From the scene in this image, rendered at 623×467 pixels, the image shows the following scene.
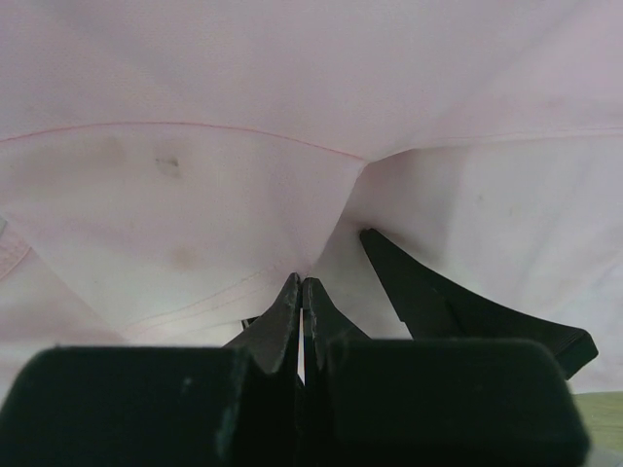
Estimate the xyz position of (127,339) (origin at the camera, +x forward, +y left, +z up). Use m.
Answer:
(0.219, 0.107, -0.060)

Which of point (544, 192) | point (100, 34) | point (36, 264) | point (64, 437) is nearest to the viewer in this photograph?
point (64, 437)

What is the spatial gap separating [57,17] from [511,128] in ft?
0.77

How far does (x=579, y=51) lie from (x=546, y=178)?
76 mm

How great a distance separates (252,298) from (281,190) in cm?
6.8

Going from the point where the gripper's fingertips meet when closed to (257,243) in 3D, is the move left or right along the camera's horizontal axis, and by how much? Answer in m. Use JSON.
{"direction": "left", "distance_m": 0.027}

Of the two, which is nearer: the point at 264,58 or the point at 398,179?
the point at 264,58

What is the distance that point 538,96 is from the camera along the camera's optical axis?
0.725ft

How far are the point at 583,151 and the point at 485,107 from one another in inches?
3.45

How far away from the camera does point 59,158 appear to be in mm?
173

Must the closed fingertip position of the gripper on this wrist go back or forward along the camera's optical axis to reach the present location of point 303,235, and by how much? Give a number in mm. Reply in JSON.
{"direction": "forward", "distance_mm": 68}

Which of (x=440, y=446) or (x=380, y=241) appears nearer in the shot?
(x=440, y=446)

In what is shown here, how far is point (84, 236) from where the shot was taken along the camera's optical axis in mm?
187

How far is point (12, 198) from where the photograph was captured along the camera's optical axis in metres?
0.17

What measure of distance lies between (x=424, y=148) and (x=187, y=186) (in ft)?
0.43

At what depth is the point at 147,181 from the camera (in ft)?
0.61

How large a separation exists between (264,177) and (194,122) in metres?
0.04

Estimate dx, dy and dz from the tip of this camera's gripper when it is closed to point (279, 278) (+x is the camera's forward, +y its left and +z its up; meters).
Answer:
(0.076, 0.016, -0.007)

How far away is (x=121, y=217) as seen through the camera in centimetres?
18.9

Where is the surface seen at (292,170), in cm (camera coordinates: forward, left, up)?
(19.9, 1.0, 3.4)

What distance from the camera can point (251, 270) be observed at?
22.0cm

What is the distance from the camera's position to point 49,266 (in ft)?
0.63

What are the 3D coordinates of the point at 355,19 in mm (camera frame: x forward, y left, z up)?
(175, -20, 99)

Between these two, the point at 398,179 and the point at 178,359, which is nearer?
the point at 178,359

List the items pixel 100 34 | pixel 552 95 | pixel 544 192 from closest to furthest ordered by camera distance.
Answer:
pixel 100 34 < pixel 552 95 < pixel 544 192

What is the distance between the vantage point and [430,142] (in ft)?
0.71

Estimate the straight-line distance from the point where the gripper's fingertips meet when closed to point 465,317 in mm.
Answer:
80
